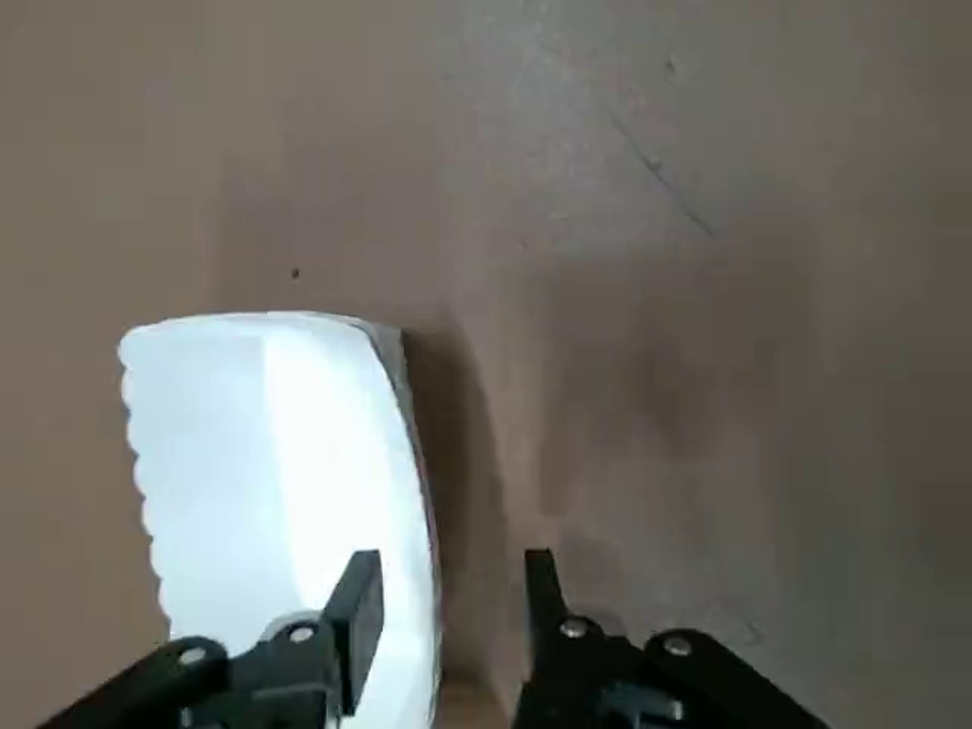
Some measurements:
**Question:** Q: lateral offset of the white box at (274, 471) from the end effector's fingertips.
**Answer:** Looks like 48 millimeters to the left.

